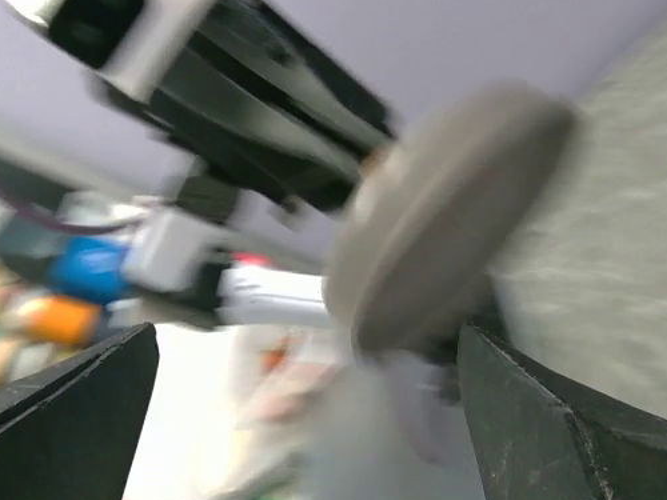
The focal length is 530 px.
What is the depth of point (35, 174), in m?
0.901
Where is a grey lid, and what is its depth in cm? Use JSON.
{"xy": [439, 206], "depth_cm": 14.3}
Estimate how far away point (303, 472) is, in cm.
94.6
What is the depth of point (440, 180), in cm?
14.0
